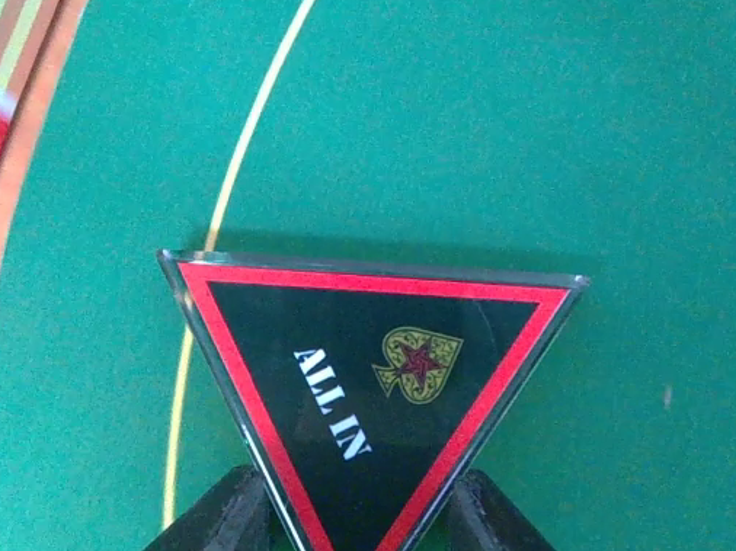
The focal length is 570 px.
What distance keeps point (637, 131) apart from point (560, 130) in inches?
0.53

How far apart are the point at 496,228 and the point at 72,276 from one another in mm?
75

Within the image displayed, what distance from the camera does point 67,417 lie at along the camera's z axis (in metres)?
0.097

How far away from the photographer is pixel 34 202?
100mm

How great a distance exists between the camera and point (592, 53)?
102mm

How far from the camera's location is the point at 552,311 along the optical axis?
0.295 feet

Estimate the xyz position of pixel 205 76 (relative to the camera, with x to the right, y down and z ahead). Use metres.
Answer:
(-0.029, -0.035, 0.102)

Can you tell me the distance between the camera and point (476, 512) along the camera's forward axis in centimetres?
7.6

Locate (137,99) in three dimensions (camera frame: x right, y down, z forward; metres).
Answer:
(-0.041, -0.031, 0.102)

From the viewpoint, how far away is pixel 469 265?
0.324 feet

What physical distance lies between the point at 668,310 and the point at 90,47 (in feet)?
0.368

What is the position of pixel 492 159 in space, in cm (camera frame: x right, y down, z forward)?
(2.2, -2.0, 10.0)

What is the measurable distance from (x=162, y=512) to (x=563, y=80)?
10.3 cm

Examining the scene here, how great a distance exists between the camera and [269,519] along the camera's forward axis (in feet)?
0.303

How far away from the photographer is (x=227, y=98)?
102 mm

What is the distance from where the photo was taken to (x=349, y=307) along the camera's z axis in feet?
0.290

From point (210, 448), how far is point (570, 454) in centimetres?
6.2
